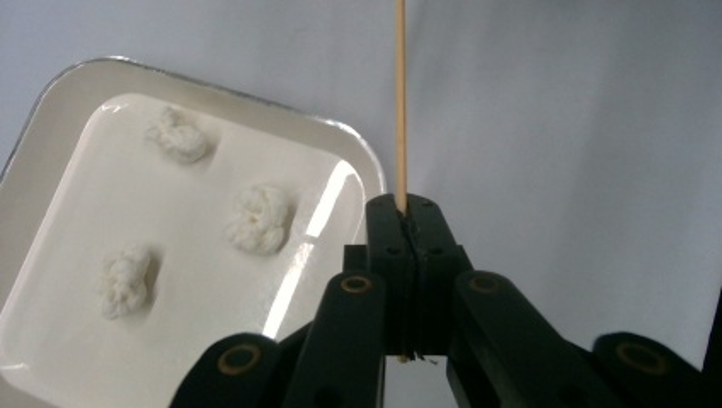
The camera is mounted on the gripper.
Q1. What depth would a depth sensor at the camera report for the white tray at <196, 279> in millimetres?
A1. 152 mm.

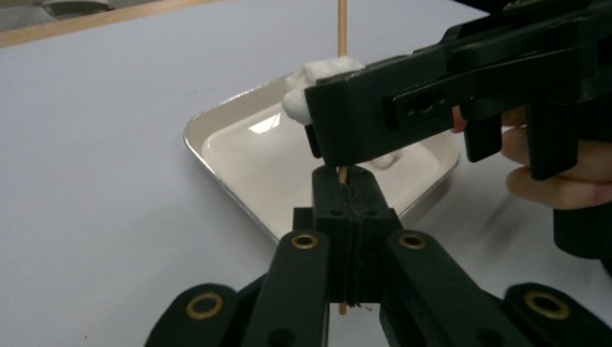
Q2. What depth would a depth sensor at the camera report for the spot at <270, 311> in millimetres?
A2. 52 mm.

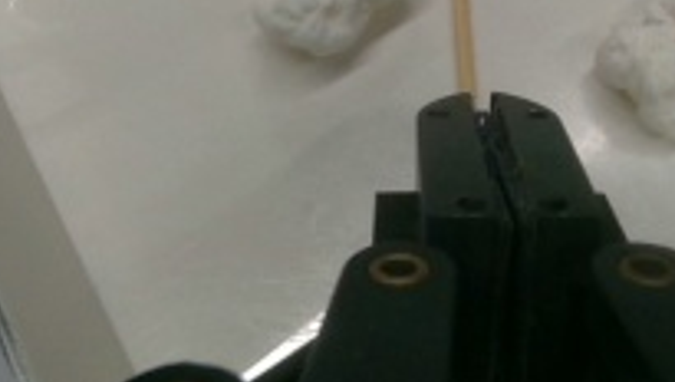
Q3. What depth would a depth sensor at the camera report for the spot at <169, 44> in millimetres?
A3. 131 mm.

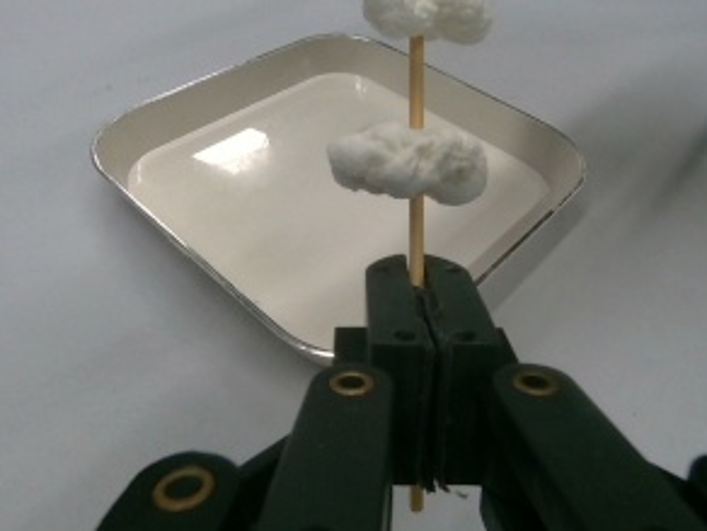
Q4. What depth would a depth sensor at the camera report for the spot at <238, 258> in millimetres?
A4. 184 mm.

